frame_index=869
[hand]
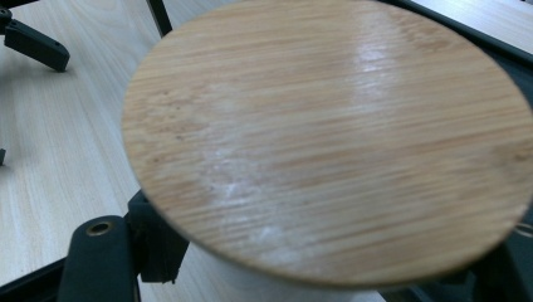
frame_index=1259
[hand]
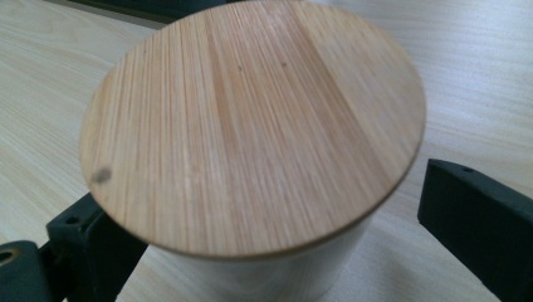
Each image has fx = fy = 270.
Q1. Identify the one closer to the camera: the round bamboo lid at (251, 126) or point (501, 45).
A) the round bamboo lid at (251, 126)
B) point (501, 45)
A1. A

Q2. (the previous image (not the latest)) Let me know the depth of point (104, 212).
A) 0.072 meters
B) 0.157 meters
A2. B

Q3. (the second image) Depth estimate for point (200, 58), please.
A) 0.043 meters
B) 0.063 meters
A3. B

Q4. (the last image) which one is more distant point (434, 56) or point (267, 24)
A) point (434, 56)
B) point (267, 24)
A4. A

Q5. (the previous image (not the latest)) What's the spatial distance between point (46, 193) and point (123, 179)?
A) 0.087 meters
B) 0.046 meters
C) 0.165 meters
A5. B

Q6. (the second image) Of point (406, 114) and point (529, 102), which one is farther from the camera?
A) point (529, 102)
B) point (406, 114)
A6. A

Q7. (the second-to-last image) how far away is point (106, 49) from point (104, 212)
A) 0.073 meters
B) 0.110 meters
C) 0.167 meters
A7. C

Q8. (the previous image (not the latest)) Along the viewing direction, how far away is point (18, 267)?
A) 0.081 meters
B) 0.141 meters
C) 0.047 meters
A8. B

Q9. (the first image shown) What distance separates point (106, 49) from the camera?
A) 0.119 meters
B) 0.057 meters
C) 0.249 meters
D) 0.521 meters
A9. C

